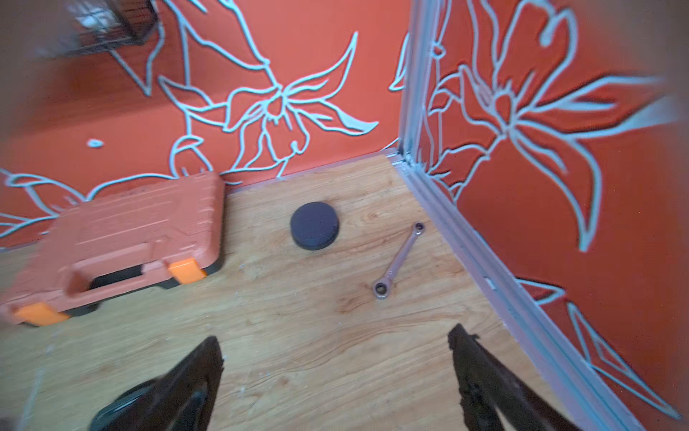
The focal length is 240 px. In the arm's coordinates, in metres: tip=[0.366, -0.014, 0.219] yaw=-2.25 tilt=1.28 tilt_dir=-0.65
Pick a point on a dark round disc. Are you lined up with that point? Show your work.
Dark round disc: pixel (314, 223)
Spot straight below the gripper: (360, 428)
Error right in the image: about -0.059 m
Error up in the image: about 0.238 m
Image right, in the arm's axes = (cos(yaw), sin(yaw)) = (cos(-2.25), sin(-2.25)) = (-0.628, -0.778)
Image up, in the arm's axes = (-sin(yaw), cos(yaw)) = (0.778, -0.628)
Move = error right * image right + error up * image up = -0.059 * (-0.628, -0.778) + 0.238 * (0.778, -0.628) = (0.222, -0.104) m
Goal = tip + move = (0.366, -0.014) + (0.222, -0.104) = (0.588, -0.118) m
Length of the move = sqrt(0.222^2 + (-0.104)^2) = 0.245 m
Lined up (within 0.02 m)? 0.245 >= 0.02, so no
